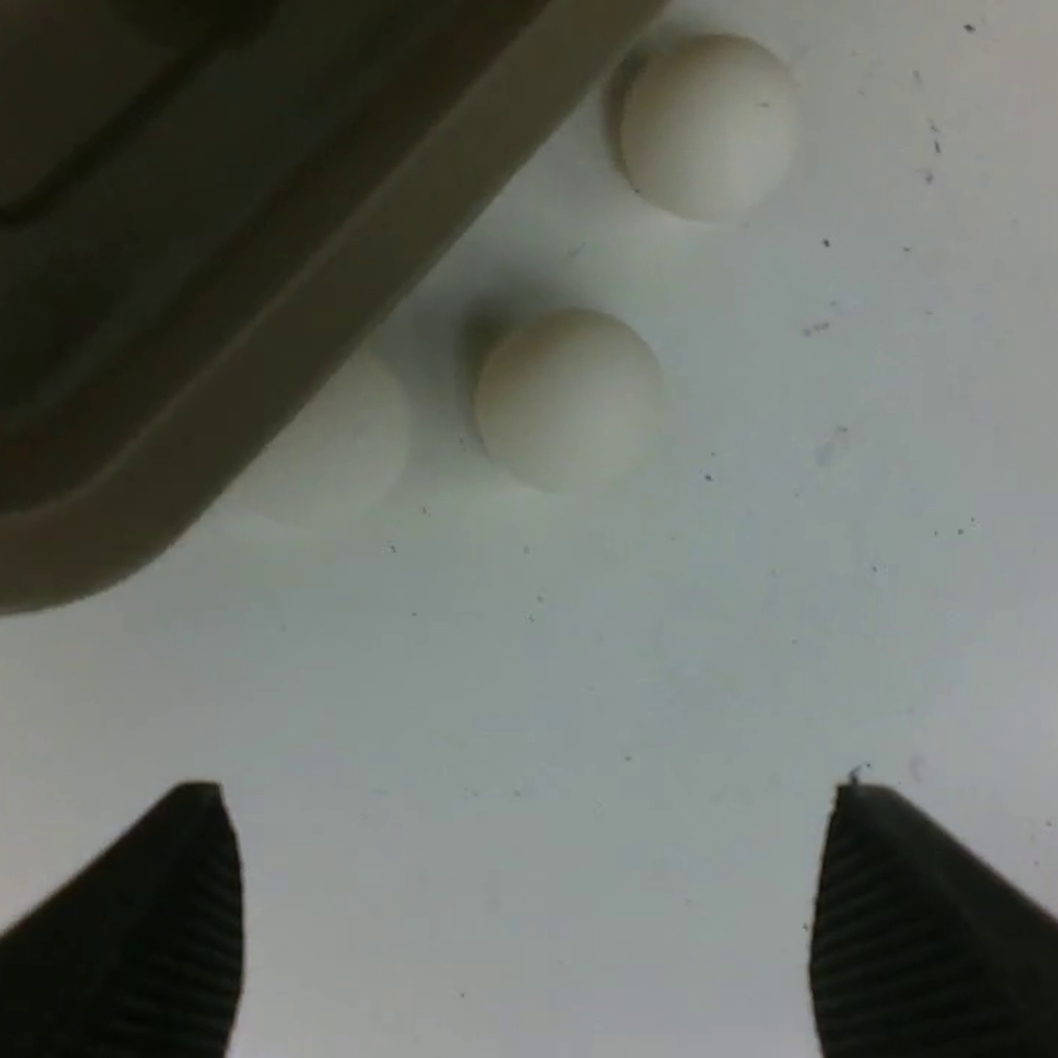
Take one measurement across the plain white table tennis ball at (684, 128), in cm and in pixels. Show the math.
Real span ≈ 3.8 cm
Endpoints: (620, 128), (797, 128)
Span in pixels = 797 - 620 = 177 px
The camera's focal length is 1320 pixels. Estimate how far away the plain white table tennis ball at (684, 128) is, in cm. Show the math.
Depth = focal length × real span / span in pixels = 1320 × 3.8 / 177 = 28.3 cm
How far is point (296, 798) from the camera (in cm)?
27.0
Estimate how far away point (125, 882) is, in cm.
9.6
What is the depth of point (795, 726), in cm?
31.1
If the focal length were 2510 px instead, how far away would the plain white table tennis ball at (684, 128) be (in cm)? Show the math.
Depth = focal length × real span / span in pixels = 2510 × 3.8 / 177 = 53.9 cm
